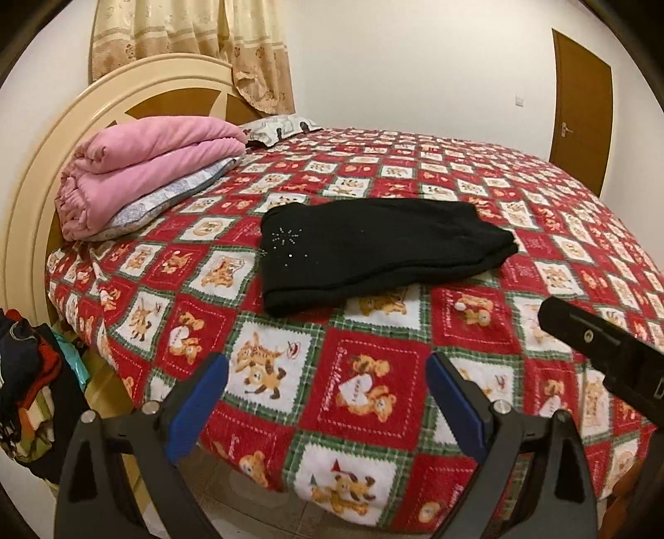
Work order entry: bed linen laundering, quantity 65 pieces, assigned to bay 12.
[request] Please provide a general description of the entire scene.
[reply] The photo shows a bedroom with white walls, where a bed is covered by a red, white and green patchwork-patterned sheet decorated with cartoon animals. A black garment lies folded on the bed, and folded pink bedding rests near the curved headboard. Dark gripper arms with blue pads are visible in the foreground, and a brown door and patterned curtains are in the background.
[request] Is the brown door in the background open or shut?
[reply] It is shut.
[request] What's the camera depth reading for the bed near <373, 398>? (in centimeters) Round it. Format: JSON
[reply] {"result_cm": 19}
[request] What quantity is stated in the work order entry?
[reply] 65 pieces
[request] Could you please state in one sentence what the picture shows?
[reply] The picture shows a bedroom in which a folded black garment lies on a bed with a colourful patterned cover, with dark gripper arms in the foreground.
